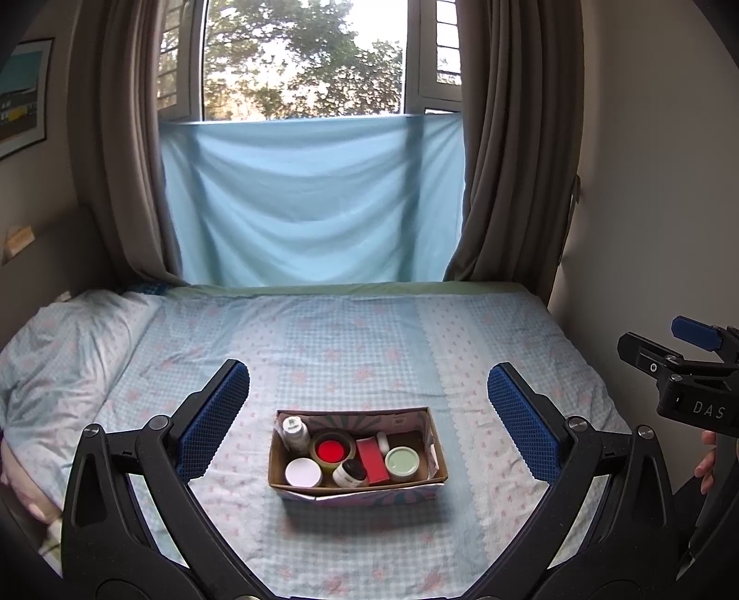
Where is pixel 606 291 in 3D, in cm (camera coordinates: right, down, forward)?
(85.2, 3.0, 76.7)

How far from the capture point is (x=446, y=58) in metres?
0.835

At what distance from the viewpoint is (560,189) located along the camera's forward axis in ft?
2.928

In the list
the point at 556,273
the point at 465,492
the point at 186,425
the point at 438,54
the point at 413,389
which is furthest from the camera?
the point at 556,273

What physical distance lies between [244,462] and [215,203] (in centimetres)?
101.6

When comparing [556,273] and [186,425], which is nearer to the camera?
[186,425]

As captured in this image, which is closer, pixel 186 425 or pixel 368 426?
pixel 186 425

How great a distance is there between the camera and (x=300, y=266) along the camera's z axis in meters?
1.252

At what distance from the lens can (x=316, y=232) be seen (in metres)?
1.177

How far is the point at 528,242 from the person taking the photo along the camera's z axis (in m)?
1.055

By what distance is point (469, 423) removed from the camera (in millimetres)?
592

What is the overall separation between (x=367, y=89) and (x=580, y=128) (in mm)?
852

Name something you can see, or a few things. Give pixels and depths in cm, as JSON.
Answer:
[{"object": "small bottle", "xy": [295, 432], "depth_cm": 46.9}, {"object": "bed", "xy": [369, 333], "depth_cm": 85.5}, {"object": "red block", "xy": [372, 461], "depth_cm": 48.5}, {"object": "cardboard box", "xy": [356, 489], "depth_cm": 38.4}, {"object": "tape roll", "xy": [330, 450], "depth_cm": 50.8}]

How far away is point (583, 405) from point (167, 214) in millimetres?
1628

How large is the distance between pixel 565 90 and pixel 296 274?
1399 mm

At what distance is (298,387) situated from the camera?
0.675 metres

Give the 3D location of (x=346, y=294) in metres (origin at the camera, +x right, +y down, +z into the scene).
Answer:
(-0.086, 0.043, 1.011)

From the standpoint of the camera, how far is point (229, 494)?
0.410 metres
